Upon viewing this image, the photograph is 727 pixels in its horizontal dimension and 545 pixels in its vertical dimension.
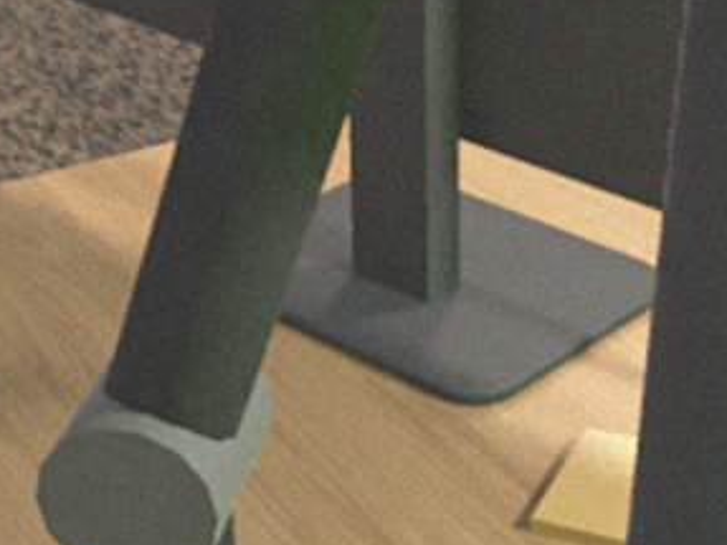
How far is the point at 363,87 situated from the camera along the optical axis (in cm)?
94.8

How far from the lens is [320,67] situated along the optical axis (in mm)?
544

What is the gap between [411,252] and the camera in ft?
3.179

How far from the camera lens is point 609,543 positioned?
2.625ft

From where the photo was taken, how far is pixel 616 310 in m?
0.964

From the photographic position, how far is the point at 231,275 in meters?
0.582

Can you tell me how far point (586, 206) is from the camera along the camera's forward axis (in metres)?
1.092

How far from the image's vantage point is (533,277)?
99.7 centimetres
